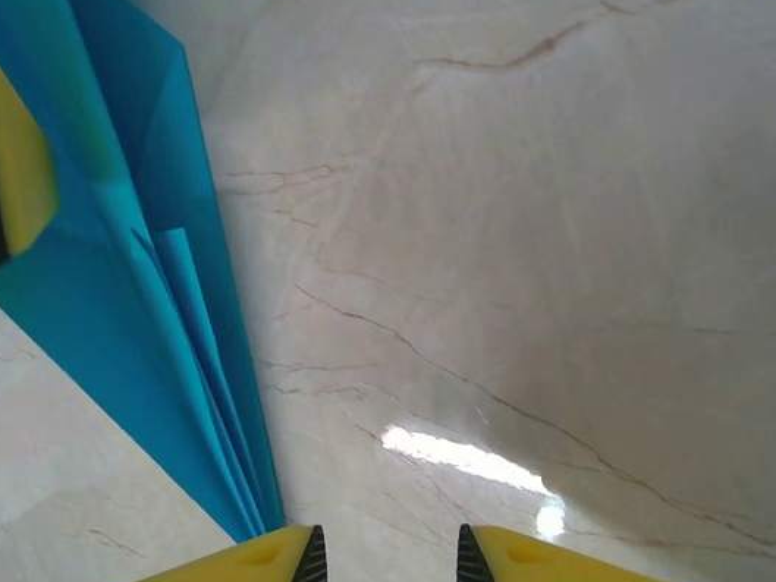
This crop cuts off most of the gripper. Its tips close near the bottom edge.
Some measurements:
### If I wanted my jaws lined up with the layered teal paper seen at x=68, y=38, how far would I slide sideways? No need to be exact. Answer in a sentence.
The lateral move that lines the hand up with the layered teal paper seen at x=68, y=38 is 75mm left.

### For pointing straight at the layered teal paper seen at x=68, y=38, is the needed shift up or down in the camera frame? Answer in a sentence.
The gripper, to aim squarely at the layered teal paper seen at x=68, y=38, must move in the image up.

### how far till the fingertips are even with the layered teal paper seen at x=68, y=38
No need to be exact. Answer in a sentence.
The approach-axis offset between the TCP and the layered teal paper seen at x=68, y=38 is 81mm.

